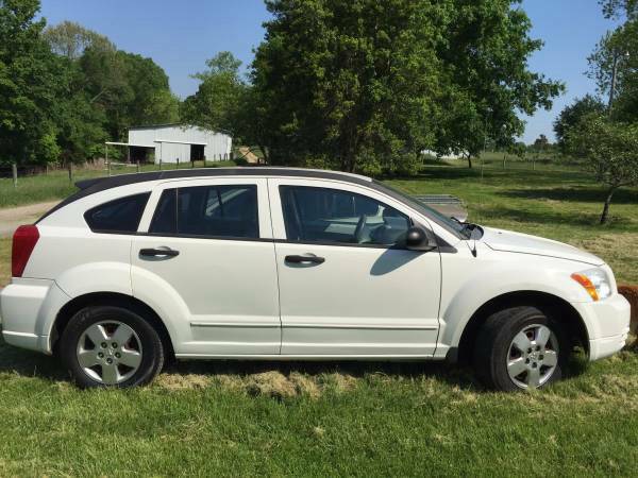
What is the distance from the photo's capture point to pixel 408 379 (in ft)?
14.5

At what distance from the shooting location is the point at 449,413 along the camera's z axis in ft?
12.6

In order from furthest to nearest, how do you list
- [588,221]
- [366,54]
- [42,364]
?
[366,54], [588,221], [42,364]

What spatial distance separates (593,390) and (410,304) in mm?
1524

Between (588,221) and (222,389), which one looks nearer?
(222,389)

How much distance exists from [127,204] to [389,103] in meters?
17.7

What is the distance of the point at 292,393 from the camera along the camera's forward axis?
13.6 ft

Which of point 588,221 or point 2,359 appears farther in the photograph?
point 588,221

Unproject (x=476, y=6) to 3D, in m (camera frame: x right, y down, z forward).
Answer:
(9.97, -14.67, 36.25)

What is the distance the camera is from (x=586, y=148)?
46.6 feet

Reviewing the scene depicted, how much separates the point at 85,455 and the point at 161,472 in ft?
1.65

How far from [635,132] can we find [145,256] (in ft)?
42.8

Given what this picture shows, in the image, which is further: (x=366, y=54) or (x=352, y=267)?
(x=366, y=54)

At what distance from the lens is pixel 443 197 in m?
13.6

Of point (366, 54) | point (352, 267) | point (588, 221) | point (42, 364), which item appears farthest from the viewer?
point (366, 54)

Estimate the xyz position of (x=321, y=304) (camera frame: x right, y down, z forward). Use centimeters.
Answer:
(2, 46, 407)

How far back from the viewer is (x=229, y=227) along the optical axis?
4.14 m

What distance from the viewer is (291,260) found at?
403 centimetres

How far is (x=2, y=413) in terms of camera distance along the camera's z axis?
3863 mm

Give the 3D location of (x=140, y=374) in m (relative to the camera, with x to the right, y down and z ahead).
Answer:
(-1.29, 0.98, 4.16)

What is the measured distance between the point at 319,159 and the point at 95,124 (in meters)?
55.6

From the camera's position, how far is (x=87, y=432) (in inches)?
142

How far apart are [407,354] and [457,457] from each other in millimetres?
947
